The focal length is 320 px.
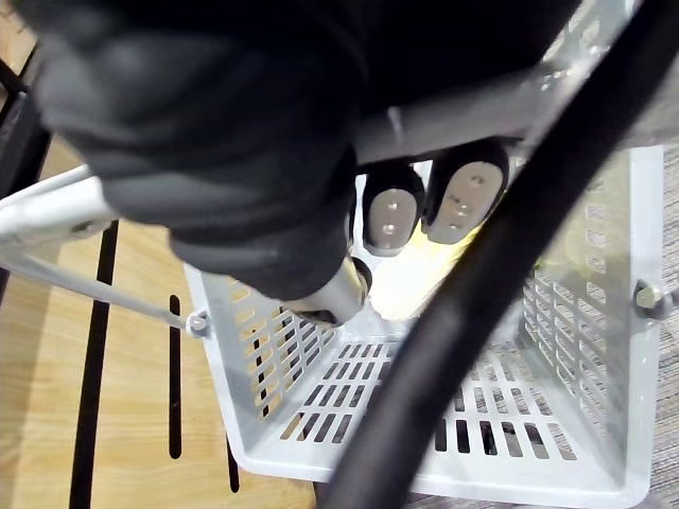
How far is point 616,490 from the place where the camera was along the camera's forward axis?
0.196 m

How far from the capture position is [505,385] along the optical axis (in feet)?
0.994

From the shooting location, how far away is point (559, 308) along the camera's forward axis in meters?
0.260

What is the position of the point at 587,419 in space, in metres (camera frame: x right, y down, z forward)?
(0.185, 0.110, 0.229)

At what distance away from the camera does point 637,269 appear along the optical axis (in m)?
0.170

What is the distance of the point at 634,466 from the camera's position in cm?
19.2

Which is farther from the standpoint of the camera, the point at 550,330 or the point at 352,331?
the point at 352,331

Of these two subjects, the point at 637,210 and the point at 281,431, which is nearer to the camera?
the point at 637,210

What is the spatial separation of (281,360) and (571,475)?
254 millimetres

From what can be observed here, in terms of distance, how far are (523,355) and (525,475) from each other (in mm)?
132

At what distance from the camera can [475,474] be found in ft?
0.758

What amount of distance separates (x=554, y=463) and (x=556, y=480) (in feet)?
0.039

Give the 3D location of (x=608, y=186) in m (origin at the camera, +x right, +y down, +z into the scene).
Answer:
(0.153, -0.045, 0.175)

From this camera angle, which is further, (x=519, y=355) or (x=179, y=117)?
(x=519, y=355)

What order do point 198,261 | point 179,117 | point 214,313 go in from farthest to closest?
point 214,313 → point 198,261 → point 179,117

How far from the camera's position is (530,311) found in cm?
31.9

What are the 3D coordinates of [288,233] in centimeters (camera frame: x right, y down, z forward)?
(-0.9, -0.7, 6.5)

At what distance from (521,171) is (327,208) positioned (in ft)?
0.125

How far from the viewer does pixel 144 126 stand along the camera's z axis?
0.154ft

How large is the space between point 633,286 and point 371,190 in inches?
6.88

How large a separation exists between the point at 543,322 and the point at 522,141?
0.274m

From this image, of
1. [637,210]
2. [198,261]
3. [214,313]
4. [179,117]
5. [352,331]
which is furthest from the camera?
[352,331]

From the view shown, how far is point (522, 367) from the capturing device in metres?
0.314
